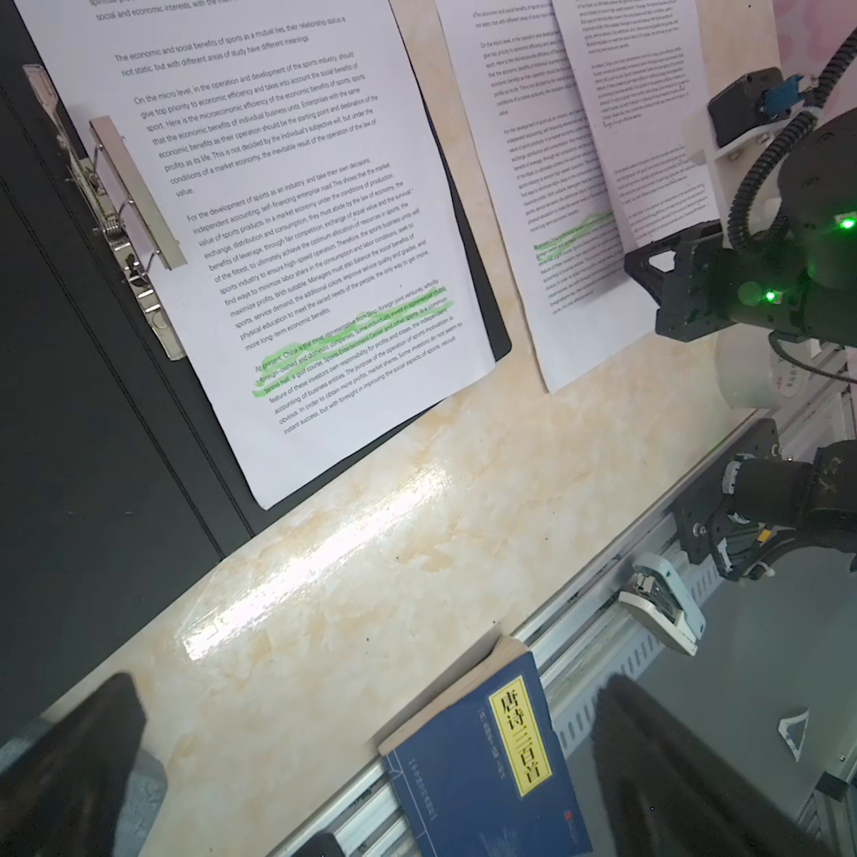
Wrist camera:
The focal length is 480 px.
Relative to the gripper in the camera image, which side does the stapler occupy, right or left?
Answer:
right
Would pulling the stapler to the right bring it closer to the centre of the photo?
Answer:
no
